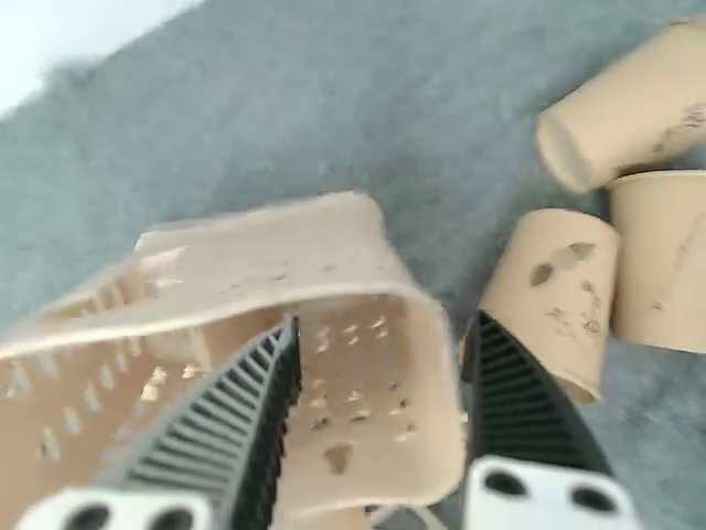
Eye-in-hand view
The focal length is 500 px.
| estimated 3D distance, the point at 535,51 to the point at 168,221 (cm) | 27 |
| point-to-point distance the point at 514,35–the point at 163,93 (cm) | 24 |
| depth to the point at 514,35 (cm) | 34 |
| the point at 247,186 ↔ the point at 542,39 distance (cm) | 22 |
